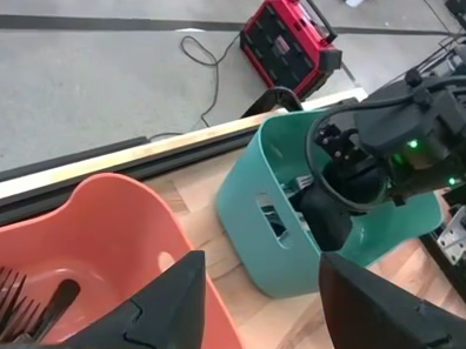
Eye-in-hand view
Compared with the right side of the image, does the left side show less or more of the orange bin near (110, 239)? Answer: more
Would the part of the orange bin near (110, 239) be in the half of this photo touching the neighbouring image if the neighbour went on the left? Answer: yes
